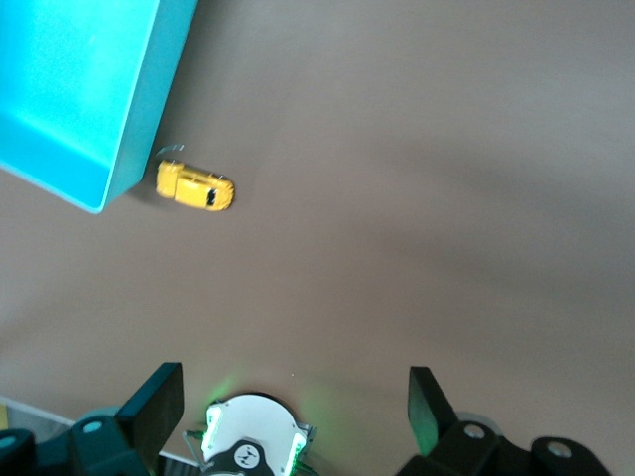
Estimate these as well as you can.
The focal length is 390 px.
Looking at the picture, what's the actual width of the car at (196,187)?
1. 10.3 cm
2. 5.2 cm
2
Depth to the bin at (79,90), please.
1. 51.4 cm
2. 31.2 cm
1
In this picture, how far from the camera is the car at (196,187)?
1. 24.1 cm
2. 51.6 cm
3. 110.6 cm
2
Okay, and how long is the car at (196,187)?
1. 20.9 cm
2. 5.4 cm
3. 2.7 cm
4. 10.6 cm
4
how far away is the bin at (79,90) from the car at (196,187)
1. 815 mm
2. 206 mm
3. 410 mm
2
